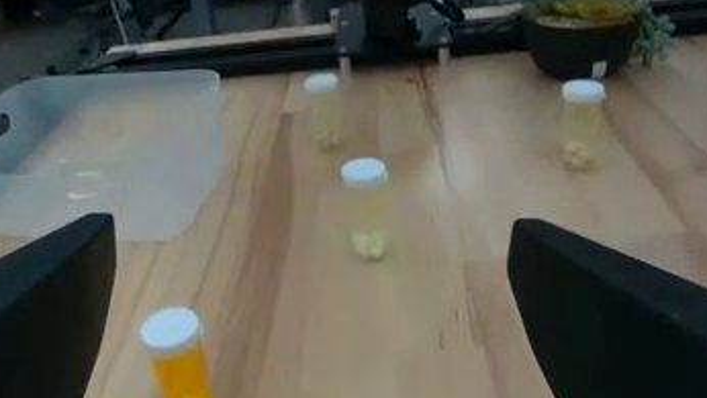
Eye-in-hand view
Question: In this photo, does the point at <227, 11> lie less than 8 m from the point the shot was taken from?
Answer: Yes.

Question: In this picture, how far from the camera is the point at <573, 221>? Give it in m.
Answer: 0.446 m.

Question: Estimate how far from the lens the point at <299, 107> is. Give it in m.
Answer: 0.653 m.

